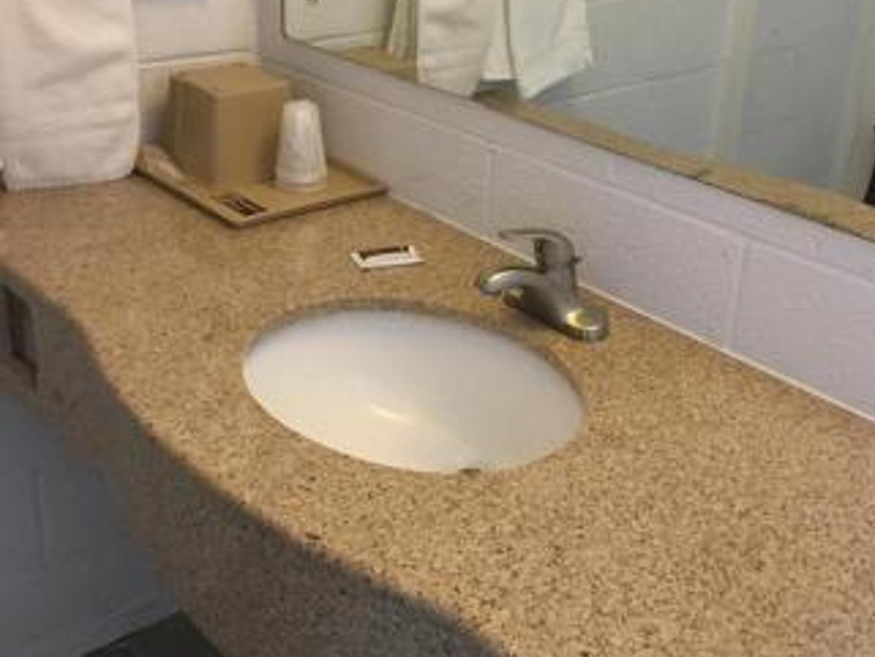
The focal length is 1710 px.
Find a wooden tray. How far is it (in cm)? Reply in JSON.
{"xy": [254, 194], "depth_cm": 231.8}
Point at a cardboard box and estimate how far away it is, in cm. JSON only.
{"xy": [224, 121], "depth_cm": 230.8}
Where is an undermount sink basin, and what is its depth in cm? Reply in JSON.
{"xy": [412, 391], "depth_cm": 209.6}
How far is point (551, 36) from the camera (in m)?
2.144
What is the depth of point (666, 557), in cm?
166.5
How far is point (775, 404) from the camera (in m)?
1.896
